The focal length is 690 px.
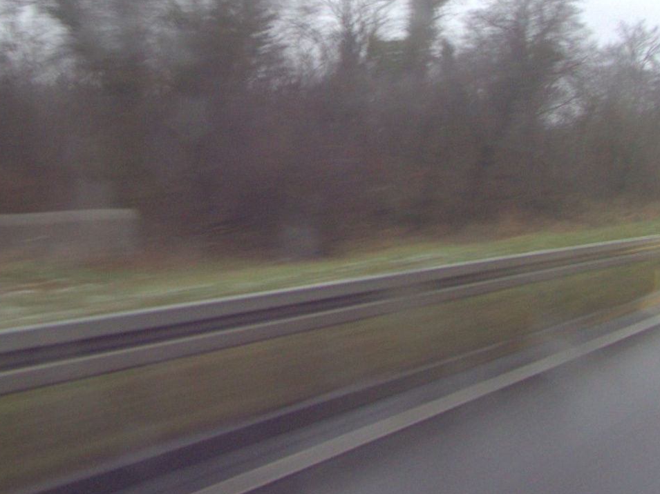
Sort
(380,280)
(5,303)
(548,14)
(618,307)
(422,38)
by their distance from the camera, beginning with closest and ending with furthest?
(380,280), (618,307), (5,303), (548,14), (422,38)

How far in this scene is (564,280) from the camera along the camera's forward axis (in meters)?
9.37

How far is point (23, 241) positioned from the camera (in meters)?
17.1

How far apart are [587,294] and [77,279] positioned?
389 inches

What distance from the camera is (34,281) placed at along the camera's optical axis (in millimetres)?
13139

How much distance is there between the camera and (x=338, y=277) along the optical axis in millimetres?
7943

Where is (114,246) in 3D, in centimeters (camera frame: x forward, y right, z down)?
(1705, -551, 2)

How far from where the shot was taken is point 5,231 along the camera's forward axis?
1679cm

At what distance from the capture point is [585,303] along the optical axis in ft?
27.7

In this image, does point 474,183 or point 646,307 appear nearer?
point 646,307

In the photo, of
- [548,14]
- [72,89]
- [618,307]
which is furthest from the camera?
[548,14]

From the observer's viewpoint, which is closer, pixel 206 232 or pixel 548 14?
pixel 206 232

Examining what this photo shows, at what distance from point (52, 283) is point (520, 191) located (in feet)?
72.8

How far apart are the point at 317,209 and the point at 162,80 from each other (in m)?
5.68

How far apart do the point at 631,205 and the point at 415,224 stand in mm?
17766

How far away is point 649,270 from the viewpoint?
10983 mm

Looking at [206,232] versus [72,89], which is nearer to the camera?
[72,89]

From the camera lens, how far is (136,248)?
16.9m

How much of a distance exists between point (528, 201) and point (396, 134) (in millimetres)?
10838

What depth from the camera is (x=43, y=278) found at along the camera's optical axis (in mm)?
14072

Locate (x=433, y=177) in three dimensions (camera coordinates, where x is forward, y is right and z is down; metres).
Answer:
(27.23, 3.86, -2.60)

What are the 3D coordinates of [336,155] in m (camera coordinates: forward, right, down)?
(21.25, 0.17, -2.72)

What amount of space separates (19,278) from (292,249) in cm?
837
